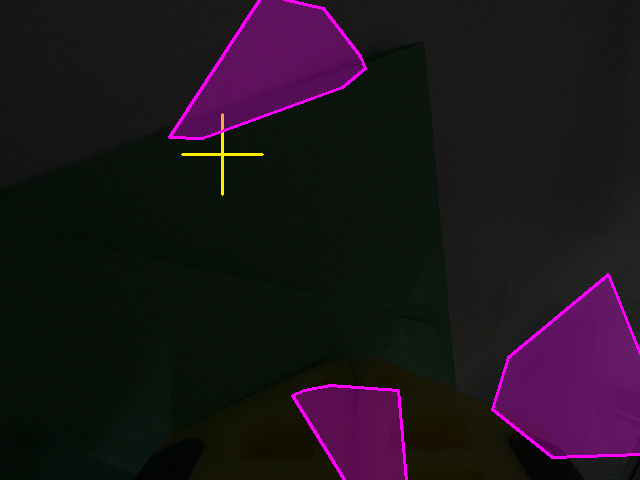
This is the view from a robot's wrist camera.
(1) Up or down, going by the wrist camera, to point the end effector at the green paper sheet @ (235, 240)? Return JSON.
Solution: {"value": "up"}
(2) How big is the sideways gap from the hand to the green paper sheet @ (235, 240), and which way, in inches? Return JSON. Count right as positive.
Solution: {"right_in": -0.7}
